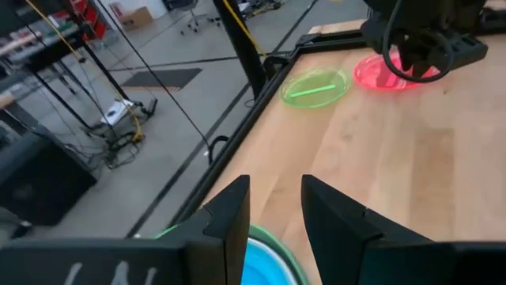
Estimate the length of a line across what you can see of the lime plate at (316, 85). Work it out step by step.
True size ≈ 15.5 cm
Edges: (282, 88), (348, 88)
Size in pixels = 348 − 282 = 66 px
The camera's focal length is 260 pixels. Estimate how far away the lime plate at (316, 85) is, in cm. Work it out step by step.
Depth = focal length × true size ÷ size in pixels = 260 × 15.5 ÷ 66 = 61.1 cm
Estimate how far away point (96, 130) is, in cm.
271.6
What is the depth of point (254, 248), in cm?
30.0
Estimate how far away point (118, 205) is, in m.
1.954
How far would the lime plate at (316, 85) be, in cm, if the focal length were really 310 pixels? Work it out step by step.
Depth = focal length × true size ÷ size in pixels = 310 × 15.5 ÷ 66 = 72.8 cm
